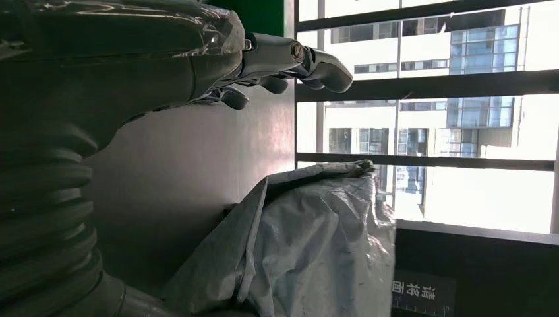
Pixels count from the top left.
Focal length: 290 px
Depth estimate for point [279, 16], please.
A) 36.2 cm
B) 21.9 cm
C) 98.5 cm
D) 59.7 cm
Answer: A
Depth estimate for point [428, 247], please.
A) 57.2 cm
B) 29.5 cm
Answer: B
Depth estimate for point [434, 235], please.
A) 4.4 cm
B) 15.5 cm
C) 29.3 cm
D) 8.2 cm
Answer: C
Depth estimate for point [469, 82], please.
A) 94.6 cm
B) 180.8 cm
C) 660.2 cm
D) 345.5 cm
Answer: B
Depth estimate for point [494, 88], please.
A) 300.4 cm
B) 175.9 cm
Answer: B
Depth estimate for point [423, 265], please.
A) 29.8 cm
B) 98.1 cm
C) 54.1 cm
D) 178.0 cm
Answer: A
